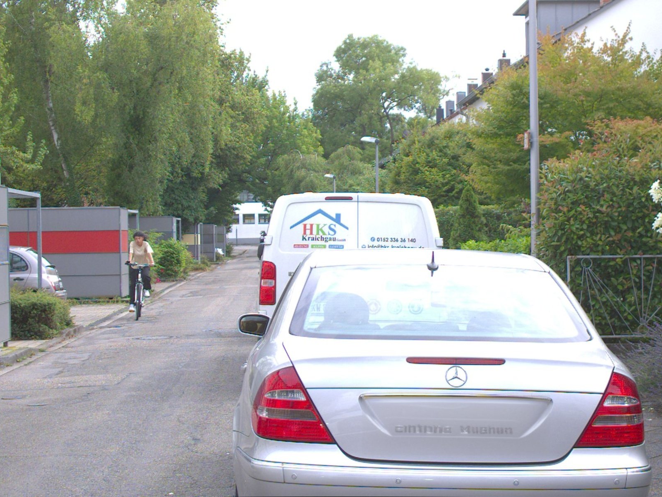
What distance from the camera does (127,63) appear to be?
1886 inches

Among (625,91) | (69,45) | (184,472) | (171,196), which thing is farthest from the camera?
(171,196)

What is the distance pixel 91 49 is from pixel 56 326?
88.3ft

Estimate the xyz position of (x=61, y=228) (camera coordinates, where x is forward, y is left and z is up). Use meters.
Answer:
(34.99, 6.66, 0.49)

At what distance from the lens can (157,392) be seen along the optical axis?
1372cm

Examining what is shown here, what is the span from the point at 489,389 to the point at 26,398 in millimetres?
9295

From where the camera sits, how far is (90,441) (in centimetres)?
1063

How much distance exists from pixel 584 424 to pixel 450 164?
2990cm

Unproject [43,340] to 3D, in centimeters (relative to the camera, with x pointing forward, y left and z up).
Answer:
(2205, 447, -142)

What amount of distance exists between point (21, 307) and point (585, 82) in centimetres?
856

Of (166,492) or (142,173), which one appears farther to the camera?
(142,173)

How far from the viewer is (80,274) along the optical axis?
1378 inches

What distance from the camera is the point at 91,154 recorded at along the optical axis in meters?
51.0

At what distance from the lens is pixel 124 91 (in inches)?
1867

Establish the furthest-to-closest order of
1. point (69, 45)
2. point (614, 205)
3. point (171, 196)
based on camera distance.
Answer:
point (171, 196)
point (69, 45)
point (614, 205)

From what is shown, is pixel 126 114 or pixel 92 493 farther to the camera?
pixel 126 114

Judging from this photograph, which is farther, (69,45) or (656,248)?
(69,45)

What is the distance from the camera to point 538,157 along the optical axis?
63.7 ft

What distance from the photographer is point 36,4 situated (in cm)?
5018

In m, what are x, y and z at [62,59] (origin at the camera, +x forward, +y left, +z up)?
(48.99, 9.27, 6.49)

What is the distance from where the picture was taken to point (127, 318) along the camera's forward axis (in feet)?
92.0

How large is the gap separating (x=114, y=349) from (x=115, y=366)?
3.00 m

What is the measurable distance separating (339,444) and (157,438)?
5448mm
